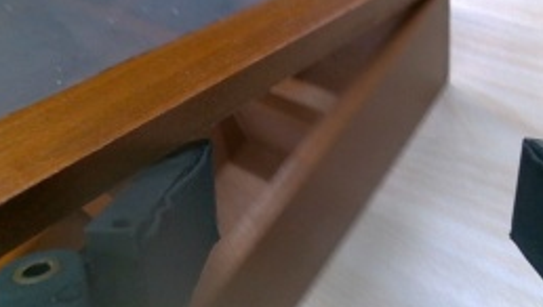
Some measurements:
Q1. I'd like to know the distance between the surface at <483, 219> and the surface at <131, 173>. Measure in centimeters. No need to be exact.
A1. 13cm

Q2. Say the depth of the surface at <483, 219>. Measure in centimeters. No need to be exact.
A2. 16cm

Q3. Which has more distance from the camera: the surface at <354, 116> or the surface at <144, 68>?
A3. the surface at <354, 116>

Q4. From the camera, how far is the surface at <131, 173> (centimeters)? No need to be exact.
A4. 9cm

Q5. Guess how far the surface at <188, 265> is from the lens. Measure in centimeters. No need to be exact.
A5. 8cm

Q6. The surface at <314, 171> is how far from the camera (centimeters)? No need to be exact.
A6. 13cm

